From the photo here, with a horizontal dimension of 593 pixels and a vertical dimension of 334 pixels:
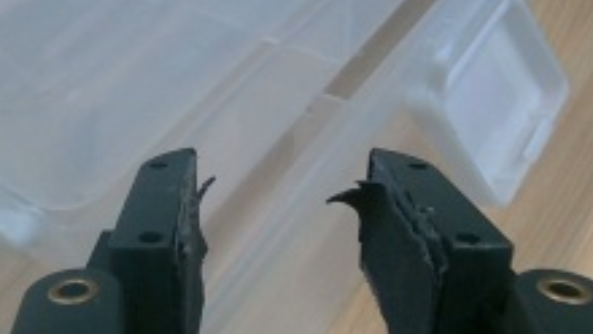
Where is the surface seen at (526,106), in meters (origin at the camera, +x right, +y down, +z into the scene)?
(0.080, -0.021, 0.214)

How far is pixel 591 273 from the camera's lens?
232mm

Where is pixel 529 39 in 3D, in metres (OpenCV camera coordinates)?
(0.080, -0.044, 0.214)

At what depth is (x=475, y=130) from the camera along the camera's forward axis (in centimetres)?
19.1

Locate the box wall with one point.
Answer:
(74,87)

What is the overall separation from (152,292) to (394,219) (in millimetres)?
39

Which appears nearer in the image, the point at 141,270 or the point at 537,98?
the point at 141,270

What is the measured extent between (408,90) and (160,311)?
0.12m

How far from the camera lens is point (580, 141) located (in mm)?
281

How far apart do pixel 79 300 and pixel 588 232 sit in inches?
8.95

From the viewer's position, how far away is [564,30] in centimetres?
34.2

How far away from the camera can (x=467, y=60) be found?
0.19 metres

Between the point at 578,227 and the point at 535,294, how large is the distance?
0.19 meters

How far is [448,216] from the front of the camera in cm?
8.5

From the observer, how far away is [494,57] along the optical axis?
0.20 metres

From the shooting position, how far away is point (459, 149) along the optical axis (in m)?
0.19
